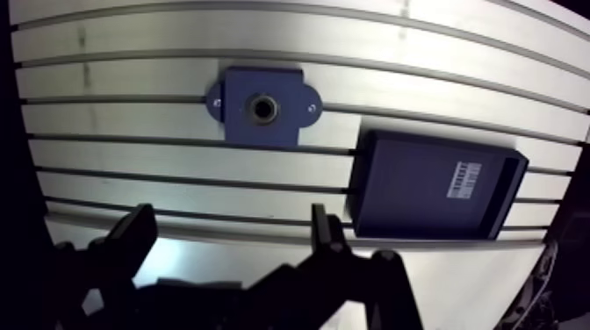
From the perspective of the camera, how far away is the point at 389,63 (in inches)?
12.84

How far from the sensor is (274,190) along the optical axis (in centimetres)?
39.4

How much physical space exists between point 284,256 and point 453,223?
0.229m

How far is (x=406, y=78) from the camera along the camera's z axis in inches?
12.91

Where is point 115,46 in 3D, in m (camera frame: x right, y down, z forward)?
(-0.190, -0.138, 0.308)

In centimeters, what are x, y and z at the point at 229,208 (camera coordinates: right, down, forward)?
(-7.6, 4.2, 40.6)

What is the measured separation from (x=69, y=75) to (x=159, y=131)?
136 mm

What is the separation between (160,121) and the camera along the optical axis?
1.155 ft

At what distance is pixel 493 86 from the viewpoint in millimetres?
332

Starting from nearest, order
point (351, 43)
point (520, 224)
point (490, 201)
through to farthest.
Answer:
1. point (351, 43)
2. point (490, 201)
3. point (520, 224)

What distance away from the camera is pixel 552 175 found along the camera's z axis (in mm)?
383

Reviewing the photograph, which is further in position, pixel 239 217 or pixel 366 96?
pixel 239 217

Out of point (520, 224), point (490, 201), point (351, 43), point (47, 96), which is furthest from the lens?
point (520, 224)

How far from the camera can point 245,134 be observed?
33.3cm

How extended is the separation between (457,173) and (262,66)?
259 millimetres

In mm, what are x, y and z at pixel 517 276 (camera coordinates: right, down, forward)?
(384, 173, 458)

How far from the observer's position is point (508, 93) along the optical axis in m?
0.333

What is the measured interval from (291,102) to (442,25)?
18.0 cm

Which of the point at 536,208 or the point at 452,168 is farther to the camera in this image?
the point at 536,208

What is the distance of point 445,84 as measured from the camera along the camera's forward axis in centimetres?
32.9

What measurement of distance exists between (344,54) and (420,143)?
0.396ft

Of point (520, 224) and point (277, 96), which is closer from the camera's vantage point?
point (277, 96)

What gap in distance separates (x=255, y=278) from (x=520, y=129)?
0.409 metres
